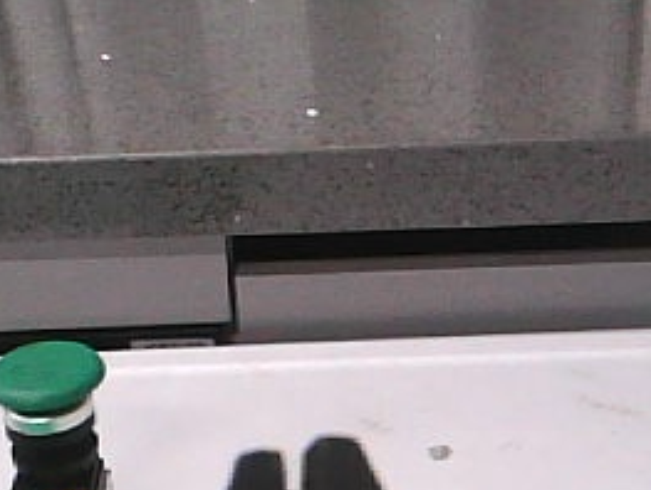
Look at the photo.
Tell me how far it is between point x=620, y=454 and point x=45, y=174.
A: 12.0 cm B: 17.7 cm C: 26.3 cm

C

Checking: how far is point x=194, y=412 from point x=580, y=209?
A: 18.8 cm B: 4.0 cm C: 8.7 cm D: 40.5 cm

A

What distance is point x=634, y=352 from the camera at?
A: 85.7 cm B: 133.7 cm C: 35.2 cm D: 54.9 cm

D

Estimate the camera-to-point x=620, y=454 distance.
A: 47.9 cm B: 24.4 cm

A

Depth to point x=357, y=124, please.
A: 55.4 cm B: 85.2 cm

A

